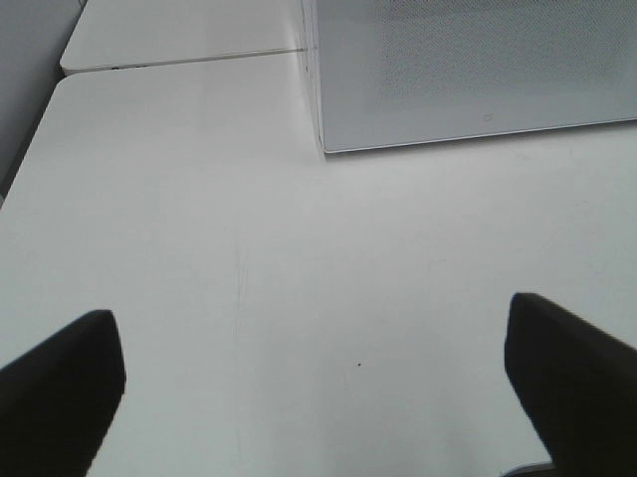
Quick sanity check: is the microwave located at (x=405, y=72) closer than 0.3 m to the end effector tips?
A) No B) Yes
A)
